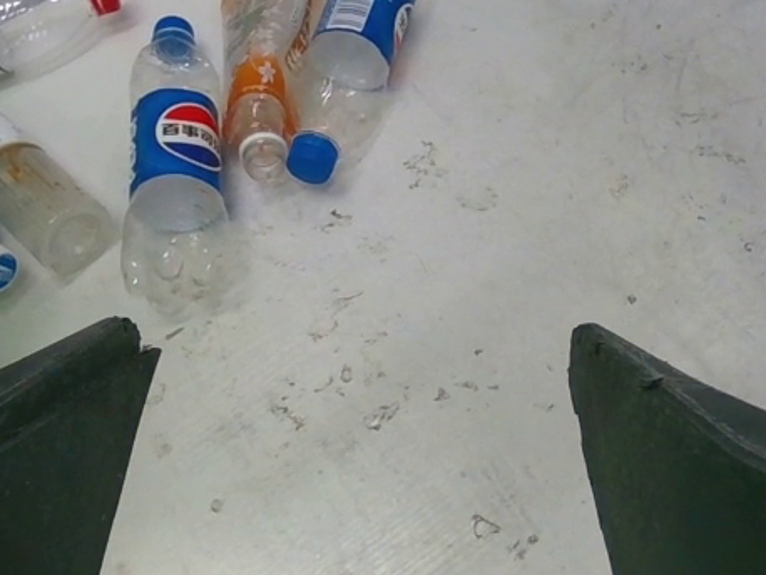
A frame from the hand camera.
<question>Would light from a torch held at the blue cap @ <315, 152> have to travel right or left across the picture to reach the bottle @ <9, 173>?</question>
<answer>Left.</answer>
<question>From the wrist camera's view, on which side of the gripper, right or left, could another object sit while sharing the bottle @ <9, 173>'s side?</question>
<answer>Left.</answer>
